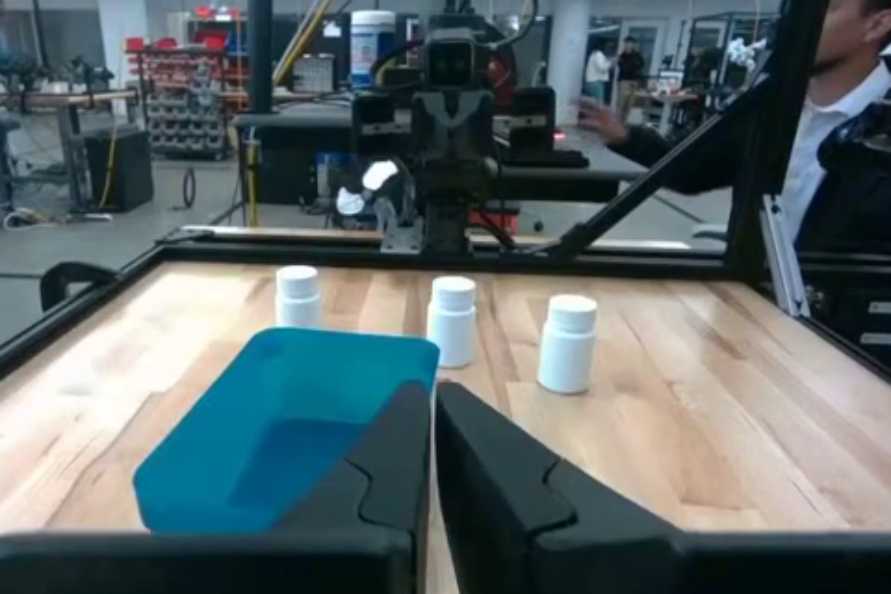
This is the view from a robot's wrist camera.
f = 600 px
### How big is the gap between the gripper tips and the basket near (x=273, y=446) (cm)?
30.4 centimetres

